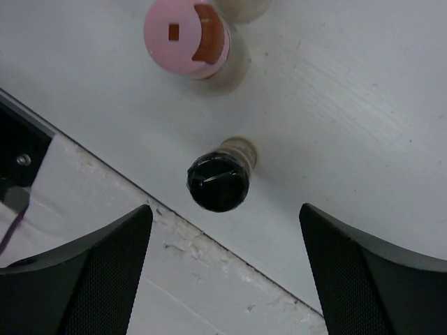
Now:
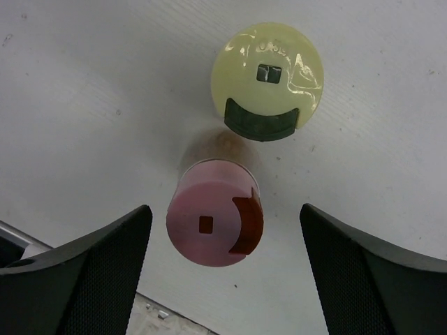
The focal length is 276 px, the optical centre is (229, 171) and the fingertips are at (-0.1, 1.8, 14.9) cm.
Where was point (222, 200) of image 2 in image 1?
[186, 8]
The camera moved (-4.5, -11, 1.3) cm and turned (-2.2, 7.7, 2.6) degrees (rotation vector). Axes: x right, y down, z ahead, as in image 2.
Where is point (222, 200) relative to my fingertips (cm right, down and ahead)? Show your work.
In image 1: (186, 8)
Lens distortion: small
With the camera's turn undone = (186, 8) rotated by (2.2, -7.7, -2.6) degrees = (137, -9)
Parallax in y = -9 - 200 = -209 px
Pixels from centre = -9 - 171 = -180 px
Depth = (focal length · move down - pixels from centre · move ahead) / parallax = (276 · (-11) - (-180) · 1.3) / (-209) = (-3036 - (-234)) / (-209) = -2802 / (-209) = 13.4 cm
Right of the camera = (x - centre x) · depth / focal length = (222 - 229) · 13.4 / 276 = -0.3 cm
Down from the camera = (y - centre y) · depth / focal length = (200 - 171) · 13.4 / 276 = 1.4 cm
From the fingertips = (right, down, depth) - fingertips = (-0.3, 1.4, 13.4) - (-0.1, 1.8, 14.9) = (-0.2, -0.4, -1.5) cm
Between the fingers? maybe
